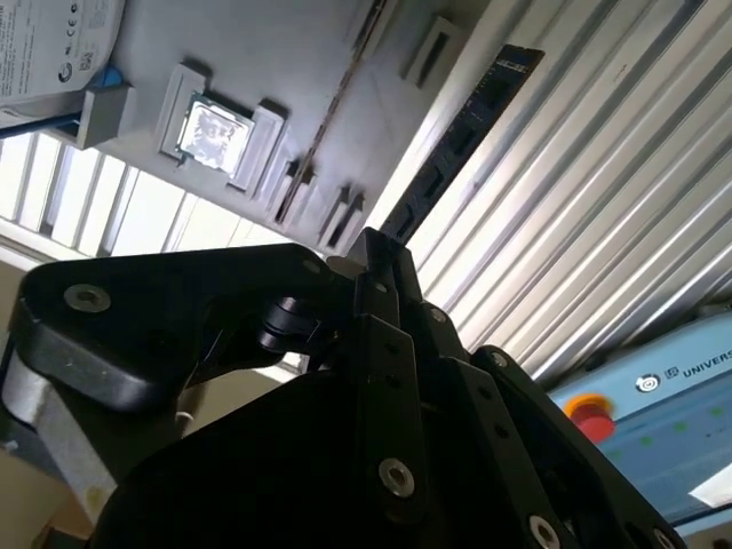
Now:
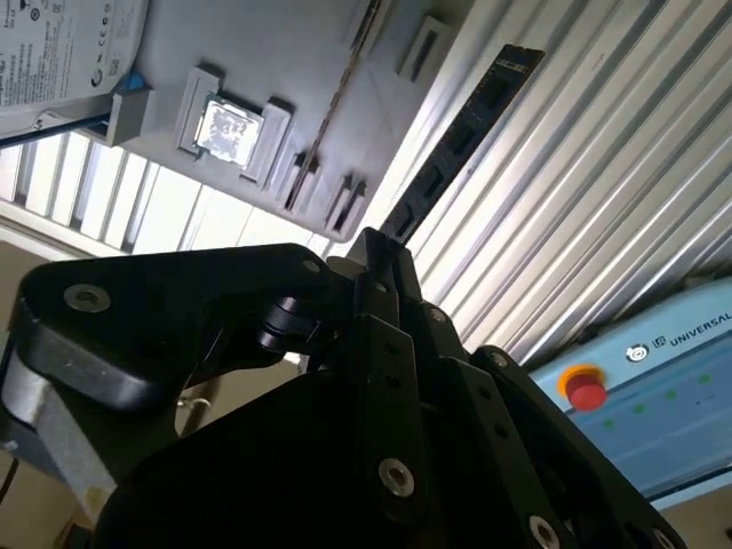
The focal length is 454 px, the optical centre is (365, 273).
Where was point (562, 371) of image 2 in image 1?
[567, 399]
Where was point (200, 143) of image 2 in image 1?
[184, 147]
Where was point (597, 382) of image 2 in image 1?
[604, 413]
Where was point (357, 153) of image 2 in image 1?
[356, 163]
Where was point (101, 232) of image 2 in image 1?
[74, 239]
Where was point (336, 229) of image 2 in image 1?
[331, 245]
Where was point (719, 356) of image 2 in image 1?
out of view
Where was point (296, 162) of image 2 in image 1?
[289, 171]
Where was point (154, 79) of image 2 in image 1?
[134, 75]
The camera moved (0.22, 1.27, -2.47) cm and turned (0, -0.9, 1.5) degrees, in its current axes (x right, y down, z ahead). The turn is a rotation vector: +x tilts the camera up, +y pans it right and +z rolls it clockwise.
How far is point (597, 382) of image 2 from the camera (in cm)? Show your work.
Match in image 1: (604, 413)
Lens distortion: small
Corrected for the turn = (604, 413) rotated by (0, 0.9, -1.5) degrees = (617, 408)
Shift in y = 408 − 382 = 26 px
Pixels from centre = 408 − 273 = 135 px
Depth = (focal length × move down − pixels from centre × move ahead) / shift = (454 × 1.27 − 135 × (-2.47)) / 26 = (576.58 − (-333.45)) / 26 = 910.03 / 26 = 35.0 cm
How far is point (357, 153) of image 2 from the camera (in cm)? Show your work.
Match in image 1: (356, 163)
Lens distortion: small
Corrected for the turn = (356, 163) rotated by (0, 0.9, -1.5) degrees = (360, 163)
Shift in y = 163 − 153 = 10 px
Pixels from centre = 163 − 273 = -110 px
Depth = (focal length × move down − pixels from centre × move ahead) / shift = (454 × 1.27 − (-110) × (-2.47)) / 10 = (576.58 − 271.7) / 10 = 304.88 / 10 = 30.5 cm
